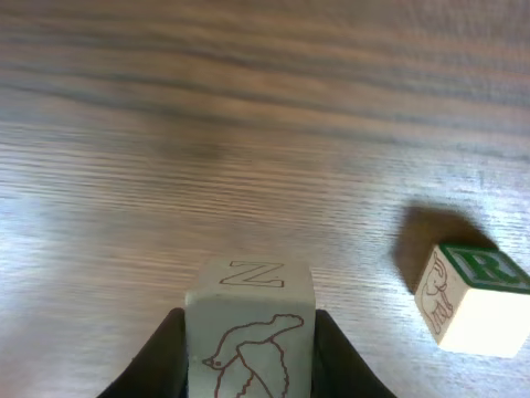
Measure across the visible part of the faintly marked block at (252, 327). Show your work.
Physical size: about 2.9 cm
Opposite edges: (186, 327), (314, 327)
Size in pixels = 314 - 186 = 128 px
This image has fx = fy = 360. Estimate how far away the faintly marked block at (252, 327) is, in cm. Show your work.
Distance = focal length * physical size / size in pixels = 360 * 2.9 / 128 = 8.2 cm
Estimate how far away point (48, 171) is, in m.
0.149
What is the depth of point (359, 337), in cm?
18.0
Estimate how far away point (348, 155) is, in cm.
14.0
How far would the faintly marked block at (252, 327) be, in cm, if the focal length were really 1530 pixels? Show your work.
Distance = focal length * physical size / size in pixels = 1530 * 2.9 / 128 = 34.7 cm
